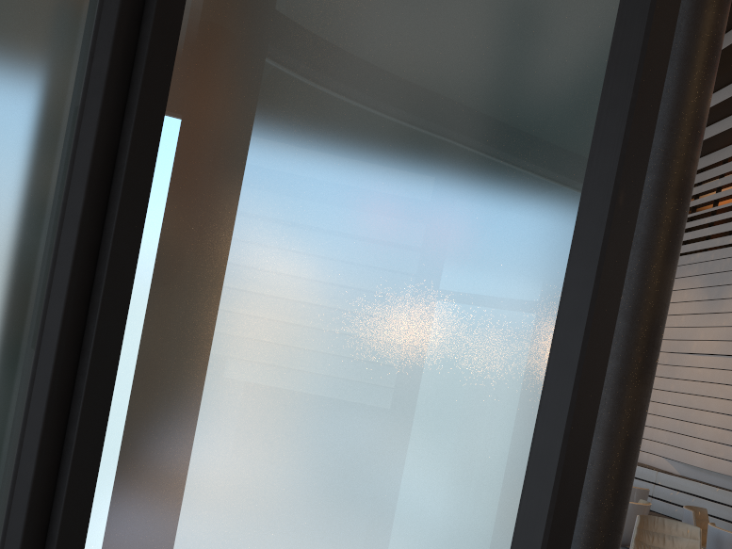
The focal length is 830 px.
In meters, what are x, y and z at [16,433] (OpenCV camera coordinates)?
(-0.32, 0.15, 0.75)

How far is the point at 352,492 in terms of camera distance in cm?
72

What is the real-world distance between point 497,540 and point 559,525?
58 mm

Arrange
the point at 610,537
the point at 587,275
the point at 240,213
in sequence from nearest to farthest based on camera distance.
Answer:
the point at 587,275 < the point at 240,213 < the point at 610,537

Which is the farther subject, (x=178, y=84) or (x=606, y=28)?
(x=178, y=84)

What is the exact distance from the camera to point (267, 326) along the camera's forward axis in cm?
80

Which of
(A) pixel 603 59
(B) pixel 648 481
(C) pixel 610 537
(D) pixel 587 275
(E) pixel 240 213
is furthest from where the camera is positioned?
(B) pixel 648 481

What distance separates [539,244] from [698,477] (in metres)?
10.8

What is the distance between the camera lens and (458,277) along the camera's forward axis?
2.30 feet

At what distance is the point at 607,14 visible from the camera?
0.67m

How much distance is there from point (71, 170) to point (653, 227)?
4.78 metres

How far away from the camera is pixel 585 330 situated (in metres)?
0.59

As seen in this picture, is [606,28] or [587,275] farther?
[606,28]

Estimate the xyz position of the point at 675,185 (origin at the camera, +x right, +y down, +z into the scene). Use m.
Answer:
(1.87, -0.53, 5.13)

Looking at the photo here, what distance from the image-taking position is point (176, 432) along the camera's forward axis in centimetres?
83

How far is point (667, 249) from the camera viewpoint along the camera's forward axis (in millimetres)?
5095

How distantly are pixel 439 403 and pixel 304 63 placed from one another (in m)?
0.36

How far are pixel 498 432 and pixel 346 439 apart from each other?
0.49 feet

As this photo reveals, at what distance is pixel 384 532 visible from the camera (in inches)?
27.3

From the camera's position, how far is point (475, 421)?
0.66 meters

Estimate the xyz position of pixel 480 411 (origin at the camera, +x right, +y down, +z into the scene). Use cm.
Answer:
(9, 11, 66)

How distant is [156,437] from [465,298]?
360mm
